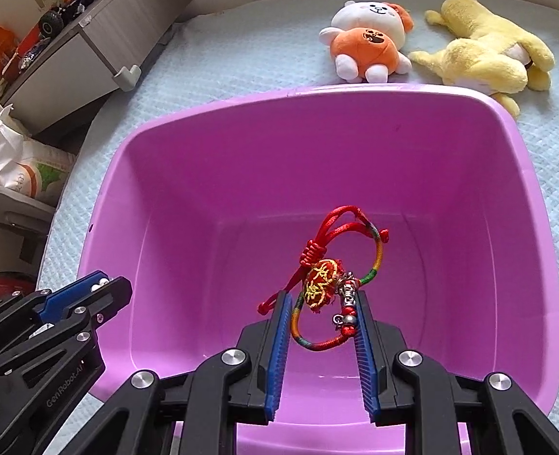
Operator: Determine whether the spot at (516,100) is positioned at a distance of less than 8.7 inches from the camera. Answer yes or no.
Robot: No
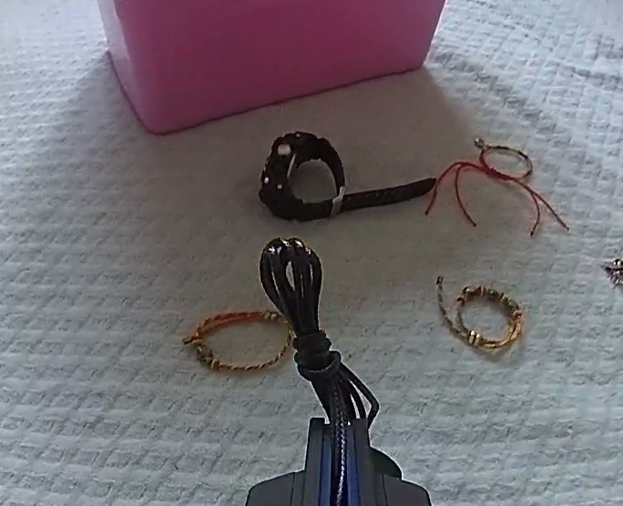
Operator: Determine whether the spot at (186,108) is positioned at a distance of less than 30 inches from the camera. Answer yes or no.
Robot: Yes
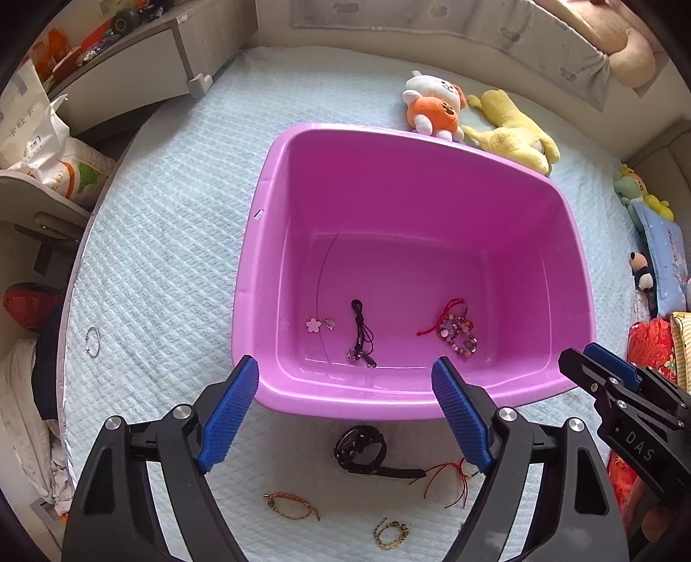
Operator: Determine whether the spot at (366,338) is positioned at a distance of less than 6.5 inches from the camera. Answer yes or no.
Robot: No
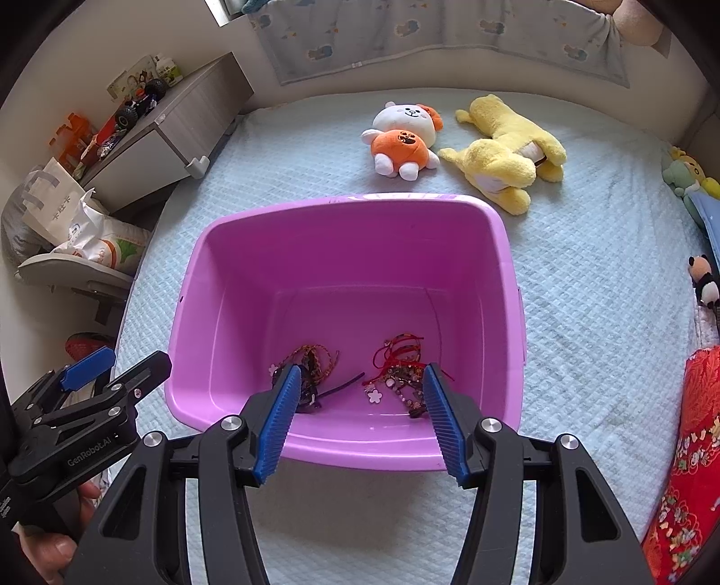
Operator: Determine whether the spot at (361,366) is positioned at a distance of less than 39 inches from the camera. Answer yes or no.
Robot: Yes
